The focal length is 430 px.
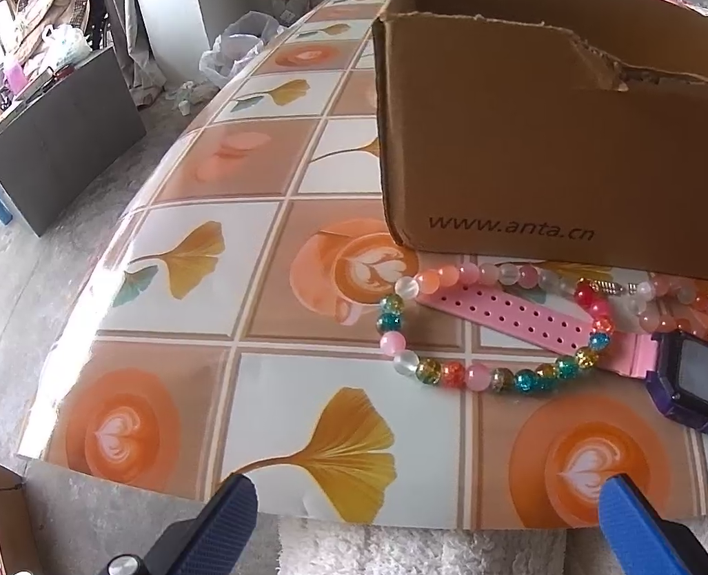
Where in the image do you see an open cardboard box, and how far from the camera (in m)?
[614, 176], 0.145 m

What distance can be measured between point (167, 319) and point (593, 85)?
0.206 meters

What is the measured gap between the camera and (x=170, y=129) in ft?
4.598

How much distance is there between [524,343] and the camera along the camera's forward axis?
166 mm

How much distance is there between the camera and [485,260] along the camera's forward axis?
0.197m

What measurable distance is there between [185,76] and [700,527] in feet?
6.645

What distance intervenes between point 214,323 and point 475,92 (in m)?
0.146

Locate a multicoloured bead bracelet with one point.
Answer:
[476, 376]

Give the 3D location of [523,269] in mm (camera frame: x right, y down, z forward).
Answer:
(75, -10, 180)

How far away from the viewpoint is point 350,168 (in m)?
0.255

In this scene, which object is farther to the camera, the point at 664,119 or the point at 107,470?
the point at 107,470

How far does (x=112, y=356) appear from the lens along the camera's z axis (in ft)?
0.618

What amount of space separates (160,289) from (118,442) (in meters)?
0.082

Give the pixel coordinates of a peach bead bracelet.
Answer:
(692, 308)

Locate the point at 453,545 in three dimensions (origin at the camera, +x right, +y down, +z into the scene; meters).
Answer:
(0.033, 0.090, 0.126)

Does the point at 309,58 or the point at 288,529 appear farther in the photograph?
the point at 309,58

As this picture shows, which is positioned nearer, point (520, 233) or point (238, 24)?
point (520, 233)

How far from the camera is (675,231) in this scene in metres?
0.158

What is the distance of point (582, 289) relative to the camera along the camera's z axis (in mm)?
172

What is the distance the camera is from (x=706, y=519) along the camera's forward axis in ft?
0.377
